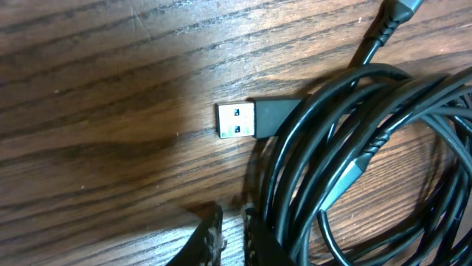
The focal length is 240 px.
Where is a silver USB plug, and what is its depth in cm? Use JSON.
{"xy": [234, 113], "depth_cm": 8.6}
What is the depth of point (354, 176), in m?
0.089
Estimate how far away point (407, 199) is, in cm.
14.0
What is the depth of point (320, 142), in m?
0.092
